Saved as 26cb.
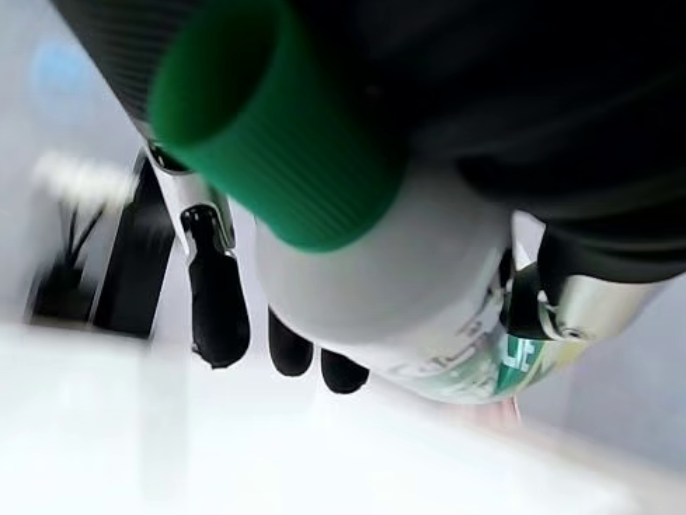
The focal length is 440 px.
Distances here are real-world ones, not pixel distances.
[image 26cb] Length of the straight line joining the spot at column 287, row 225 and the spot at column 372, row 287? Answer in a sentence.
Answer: Measured in 3D, the distance from the spot at column 287, row 225 to the spot at column 372, row 287 is 2.1 centimeters.
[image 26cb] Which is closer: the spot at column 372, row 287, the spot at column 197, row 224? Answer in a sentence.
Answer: Comparing the spot at column 372, row 287 with the spot at column 197, row 224, the nearer to the camera is the spot at column 372, row 287.
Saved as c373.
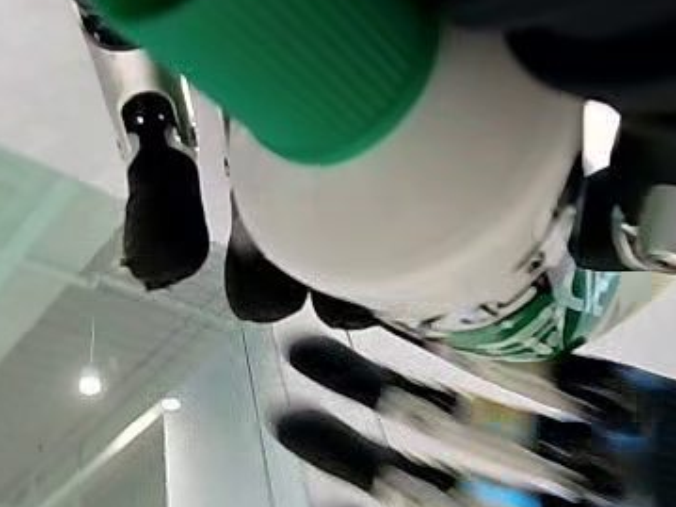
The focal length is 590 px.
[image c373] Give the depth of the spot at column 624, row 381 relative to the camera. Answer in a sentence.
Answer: Looking through the camera, the spot at column 624, row 381 is about 16.9 centimeters away.
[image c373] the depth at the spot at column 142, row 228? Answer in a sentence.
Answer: The depth at the spot at column 142, row 228 is 13.9 centimeters.
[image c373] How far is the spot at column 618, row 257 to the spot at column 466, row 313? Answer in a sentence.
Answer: The spot at column 618, row 257 and the spot at column 466, row 313 sit about 3.5 centimeters from each other.
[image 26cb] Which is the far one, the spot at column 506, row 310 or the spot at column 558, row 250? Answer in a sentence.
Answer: Of the spot at column 506, row 310 and the spot at column 558, row 250, the one farther from the camera is the spot at column 506, row 310.
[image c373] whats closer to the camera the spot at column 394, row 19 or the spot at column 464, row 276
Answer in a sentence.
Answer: The spot at column 394, row 19 and the spot at column 464, row 276 differ in depth, and the closer of them is the spot at column 394, row 19.
